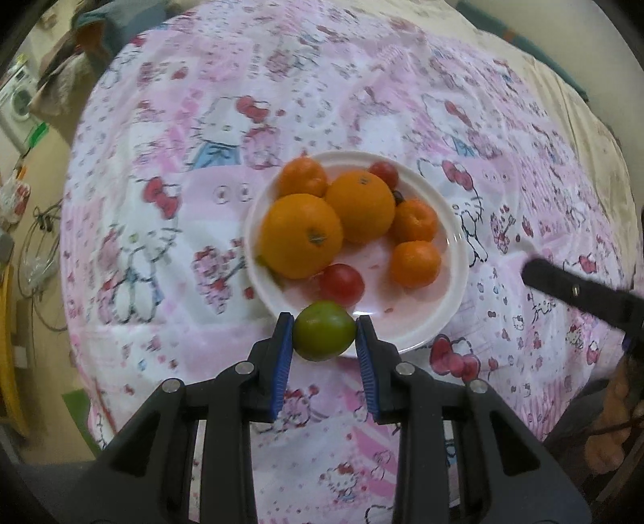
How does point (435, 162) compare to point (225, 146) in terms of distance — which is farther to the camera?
point (435, 162)

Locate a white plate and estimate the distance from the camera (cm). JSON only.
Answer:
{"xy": [455, 258], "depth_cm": 20.9}

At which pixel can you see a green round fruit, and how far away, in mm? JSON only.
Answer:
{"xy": [324, 331], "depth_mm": 111}

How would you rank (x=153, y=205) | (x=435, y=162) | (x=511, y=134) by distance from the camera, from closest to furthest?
(x=153, y=205) → (x=435, y=162) → (x=511, y=134)

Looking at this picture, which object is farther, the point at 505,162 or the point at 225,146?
the point at 505,162

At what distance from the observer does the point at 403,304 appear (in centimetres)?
20.5

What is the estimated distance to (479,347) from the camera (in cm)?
18.7

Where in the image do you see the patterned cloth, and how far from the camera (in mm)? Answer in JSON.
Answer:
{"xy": [201, 121], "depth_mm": 236}

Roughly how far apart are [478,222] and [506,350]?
0.475ft

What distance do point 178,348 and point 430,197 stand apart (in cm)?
26.7

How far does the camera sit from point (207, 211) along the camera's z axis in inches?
7.87

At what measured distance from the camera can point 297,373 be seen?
0.176m

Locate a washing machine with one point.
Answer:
[16,97]

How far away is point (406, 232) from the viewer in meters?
0.210

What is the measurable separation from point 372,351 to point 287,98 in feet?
0.989

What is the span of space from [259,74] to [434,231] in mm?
332

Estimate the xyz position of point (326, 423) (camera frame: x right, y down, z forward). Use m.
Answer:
(0.002, 0.127, 0.161)

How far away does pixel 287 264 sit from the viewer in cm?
17.0

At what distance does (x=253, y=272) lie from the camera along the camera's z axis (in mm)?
175

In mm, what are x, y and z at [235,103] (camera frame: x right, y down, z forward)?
(-111, -196, 255)

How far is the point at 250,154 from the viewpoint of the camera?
23.0cm
